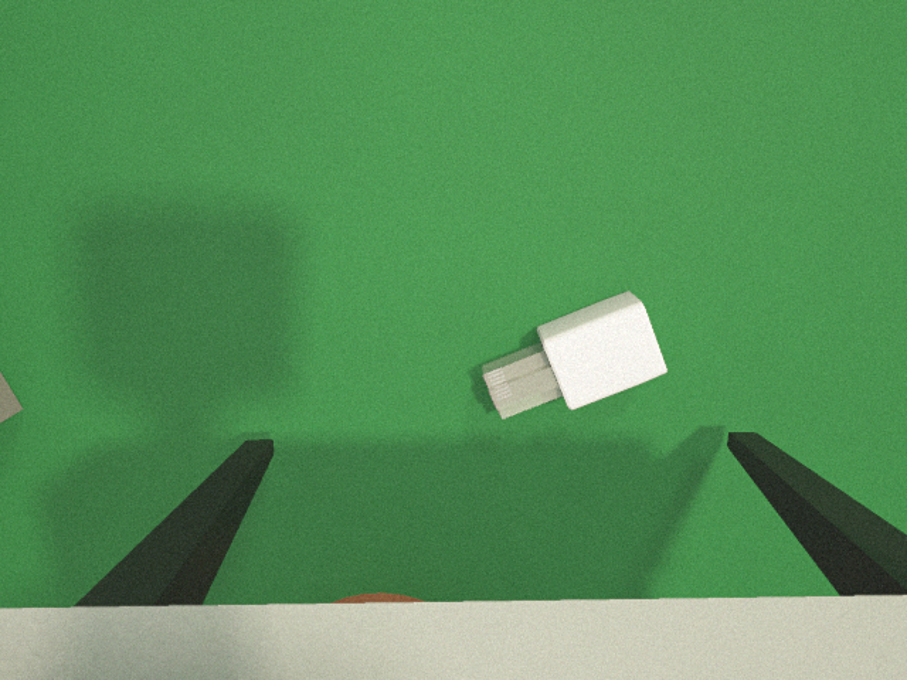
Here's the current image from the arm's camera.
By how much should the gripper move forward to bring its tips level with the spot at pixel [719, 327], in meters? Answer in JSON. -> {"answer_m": 0.010}
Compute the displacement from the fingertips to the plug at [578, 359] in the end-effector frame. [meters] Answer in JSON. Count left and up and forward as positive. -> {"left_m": -0.016, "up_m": 0.021, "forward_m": -0.003}
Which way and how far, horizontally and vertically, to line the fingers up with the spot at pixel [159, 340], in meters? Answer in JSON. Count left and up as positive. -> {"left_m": 0.081, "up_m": 0.021}
